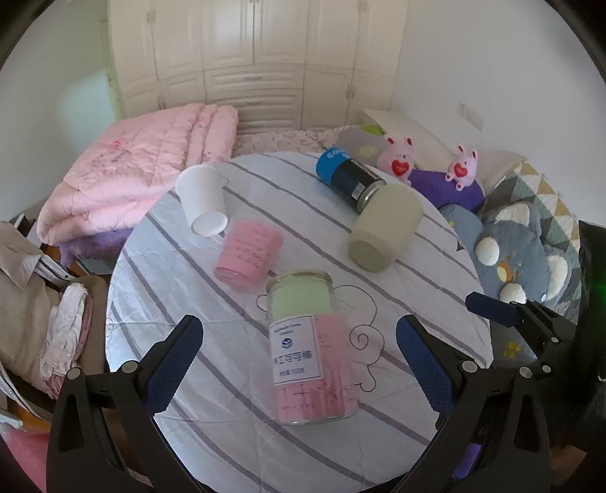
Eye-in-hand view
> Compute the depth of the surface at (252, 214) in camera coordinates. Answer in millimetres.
The surface at (252, 214) sits about 334 mm away.
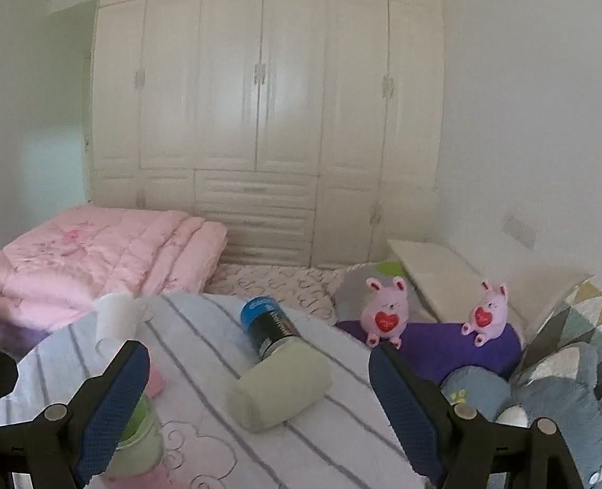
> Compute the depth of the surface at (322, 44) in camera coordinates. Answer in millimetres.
The surface at (322, 44) sits about 1734 mm away.
